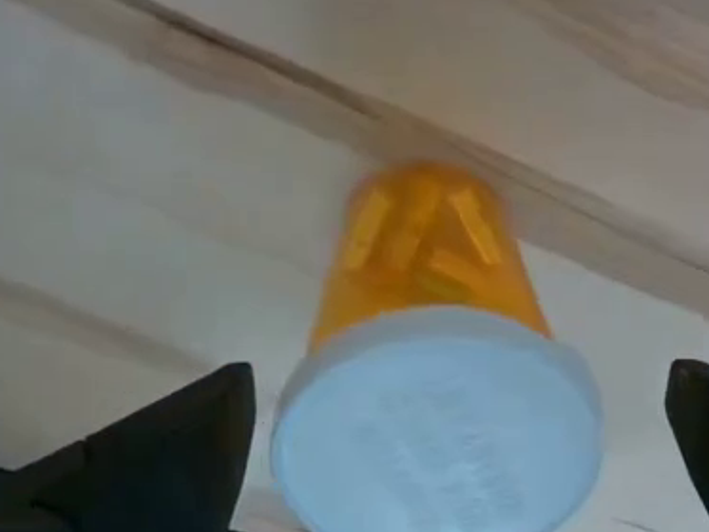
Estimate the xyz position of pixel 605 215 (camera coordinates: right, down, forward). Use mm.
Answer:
(56, -11, 133)

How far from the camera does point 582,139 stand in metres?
0.125

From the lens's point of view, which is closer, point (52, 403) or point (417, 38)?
point (417, 38)

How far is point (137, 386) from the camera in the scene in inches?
6.59

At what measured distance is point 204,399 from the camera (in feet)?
0.297

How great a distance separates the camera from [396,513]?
0.090m

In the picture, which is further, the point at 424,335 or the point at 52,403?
the point at 52,403

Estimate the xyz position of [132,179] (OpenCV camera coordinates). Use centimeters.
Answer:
(-4.8, -1.9, 13.9)

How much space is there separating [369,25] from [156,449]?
85mm

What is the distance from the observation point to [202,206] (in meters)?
0.140

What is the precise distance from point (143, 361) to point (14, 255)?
3.9 cm

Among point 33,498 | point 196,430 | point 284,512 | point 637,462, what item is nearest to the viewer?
point 33,498

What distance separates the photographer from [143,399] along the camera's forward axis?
169 mm

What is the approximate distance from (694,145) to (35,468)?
0.423 feet

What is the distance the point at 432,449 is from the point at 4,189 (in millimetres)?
114

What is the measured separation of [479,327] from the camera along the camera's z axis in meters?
0.077

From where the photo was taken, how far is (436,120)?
126mm

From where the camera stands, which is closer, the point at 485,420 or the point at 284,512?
the point at 485,420

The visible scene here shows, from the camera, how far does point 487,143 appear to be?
127mm

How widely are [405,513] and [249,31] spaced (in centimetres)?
9.2

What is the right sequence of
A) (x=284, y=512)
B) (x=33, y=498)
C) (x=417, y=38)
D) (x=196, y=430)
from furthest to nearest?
(x=284, y=512)
(x=417, y=38)
(x=196, y=430)
(x=33, y=498)

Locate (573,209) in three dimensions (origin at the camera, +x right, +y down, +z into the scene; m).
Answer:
(0.048, -0.012, 0.133)

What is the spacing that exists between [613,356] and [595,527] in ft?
0.219
